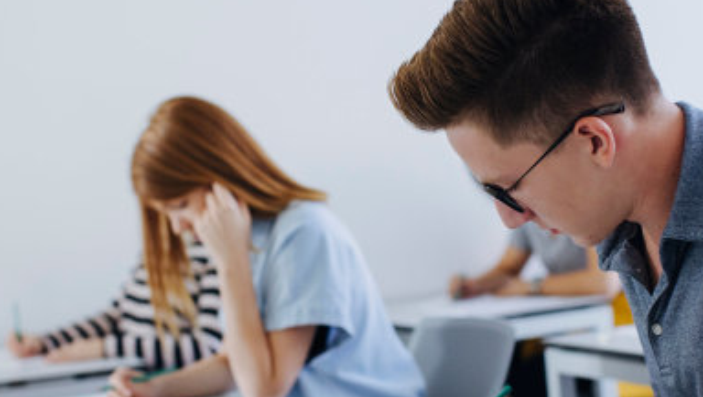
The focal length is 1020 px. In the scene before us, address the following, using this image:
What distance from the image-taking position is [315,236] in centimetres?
201

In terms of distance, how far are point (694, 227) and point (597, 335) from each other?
4.82 feet

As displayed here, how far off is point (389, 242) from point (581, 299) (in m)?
0.97

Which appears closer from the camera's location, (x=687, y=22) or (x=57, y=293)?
(x=57, y=293)

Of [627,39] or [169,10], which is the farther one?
[169,10]

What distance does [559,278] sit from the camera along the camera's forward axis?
3450 millimetres

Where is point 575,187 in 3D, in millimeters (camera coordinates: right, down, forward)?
(221, -11, 993)

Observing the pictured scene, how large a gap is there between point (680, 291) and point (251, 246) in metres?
1.17

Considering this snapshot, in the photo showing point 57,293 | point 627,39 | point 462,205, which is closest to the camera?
point 627,39

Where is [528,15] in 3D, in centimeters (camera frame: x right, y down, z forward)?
(17, -17, 95)

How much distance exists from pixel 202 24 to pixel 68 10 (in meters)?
0.47

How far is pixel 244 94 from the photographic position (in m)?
3.81

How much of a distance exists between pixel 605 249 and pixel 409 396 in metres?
0.93

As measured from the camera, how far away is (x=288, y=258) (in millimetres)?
1994

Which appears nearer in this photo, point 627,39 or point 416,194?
point 627,39

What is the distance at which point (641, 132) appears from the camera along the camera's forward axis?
991mm

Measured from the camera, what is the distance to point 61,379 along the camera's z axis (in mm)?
2693

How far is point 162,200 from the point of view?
208cm

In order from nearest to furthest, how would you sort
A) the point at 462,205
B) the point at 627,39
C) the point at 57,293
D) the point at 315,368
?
the point at 627,39 → the point at 315,368 → the point at 57,293 → the point at 462,205

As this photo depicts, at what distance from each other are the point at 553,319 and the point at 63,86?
6.04ft

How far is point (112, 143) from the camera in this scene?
3594mm

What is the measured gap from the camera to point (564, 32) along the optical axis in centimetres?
95

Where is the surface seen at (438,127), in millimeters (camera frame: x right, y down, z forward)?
(90, -73, 1043)
